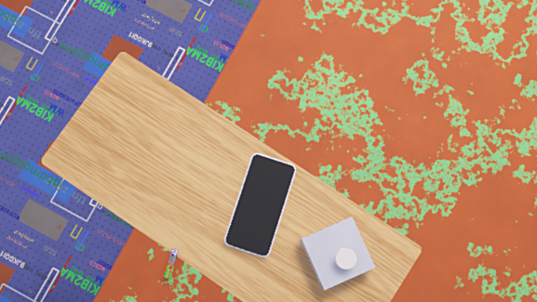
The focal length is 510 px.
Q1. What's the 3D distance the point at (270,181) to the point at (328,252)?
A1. 13.7 centimeters.

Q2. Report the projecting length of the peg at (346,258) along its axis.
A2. 1.3 centimeters.

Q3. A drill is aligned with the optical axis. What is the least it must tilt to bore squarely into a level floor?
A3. 11 degrees.

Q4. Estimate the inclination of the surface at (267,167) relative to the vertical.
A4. 90 degrees.

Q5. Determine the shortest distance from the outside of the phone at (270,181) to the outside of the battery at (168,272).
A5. 7.1 centimeters.

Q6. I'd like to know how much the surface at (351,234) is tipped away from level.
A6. 0 degrees.

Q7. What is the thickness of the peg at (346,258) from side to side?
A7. 3.0 centimeters.

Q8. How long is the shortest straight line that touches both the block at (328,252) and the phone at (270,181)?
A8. 3.7 centimeters.

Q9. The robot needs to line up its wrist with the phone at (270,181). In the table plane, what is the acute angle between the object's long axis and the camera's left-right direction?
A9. 72 degrees.

